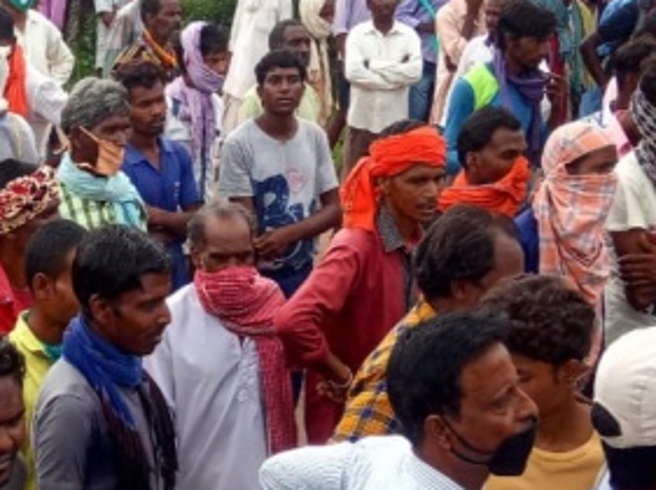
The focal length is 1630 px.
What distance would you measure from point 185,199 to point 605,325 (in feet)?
6.50

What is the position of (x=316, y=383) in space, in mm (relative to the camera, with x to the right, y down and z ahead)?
(-36, 420, 4937)

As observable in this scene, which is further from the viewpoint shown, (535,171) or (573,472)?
(535,171)

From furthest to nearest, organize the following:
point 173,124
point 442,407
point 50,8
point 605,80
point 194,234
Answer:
point 50,8
point 605,80
point 173,124
point 194,234
point 442,407

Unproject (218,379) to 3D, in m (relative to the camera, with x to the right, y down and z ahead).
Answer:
(-0.30, 0.37, 4.43)

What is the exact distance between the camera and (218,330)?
4.45 meters

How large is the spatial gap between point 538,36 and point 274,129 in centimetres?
139

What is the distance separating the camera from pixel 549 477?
3434 mm

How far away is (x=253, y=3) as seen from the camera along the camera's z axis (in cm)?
1056

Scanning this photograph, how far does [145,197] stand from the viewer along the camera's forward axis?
6.33 m

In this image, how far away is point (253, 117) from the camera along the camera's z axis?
22.8 feet

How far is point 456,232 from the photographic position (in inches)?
158

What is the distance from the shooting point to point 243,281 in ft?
14.6

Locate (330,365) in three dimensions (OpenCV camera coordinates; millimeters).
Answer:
(6, 344, 4674)

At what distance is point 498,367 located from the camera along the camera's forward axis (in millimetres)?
2979

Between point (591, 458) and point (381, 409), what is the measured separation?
60cm

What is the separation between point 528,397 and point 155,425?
3.87ft

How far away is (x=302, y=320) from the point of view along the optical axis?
4657 mm

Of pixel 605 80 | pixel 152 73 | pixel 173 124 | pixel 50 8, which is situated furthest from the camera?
pixel 50 8

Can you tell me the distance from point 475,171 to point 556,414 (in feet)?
6.88

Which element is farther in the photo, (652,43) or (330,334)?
(652,43)

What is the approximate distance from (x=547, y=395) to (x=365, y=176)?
1593 millimetres
